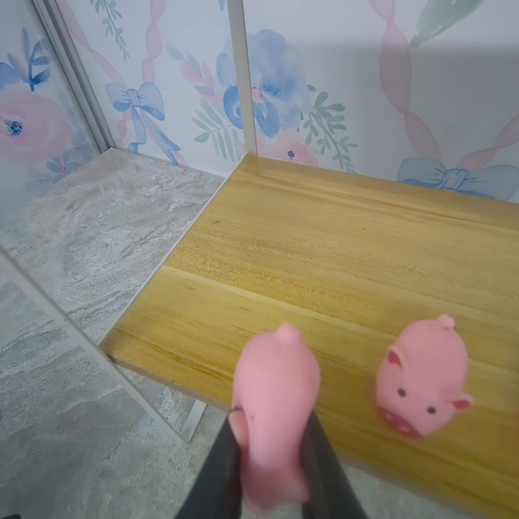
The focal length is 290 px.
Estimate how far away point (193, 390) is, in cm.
13.8
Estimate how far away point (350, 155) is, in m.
0.440
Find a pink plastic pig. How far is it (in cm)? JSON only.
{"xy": [421, 375], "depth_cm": 11.4}
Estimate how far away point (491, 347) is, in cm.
14.7
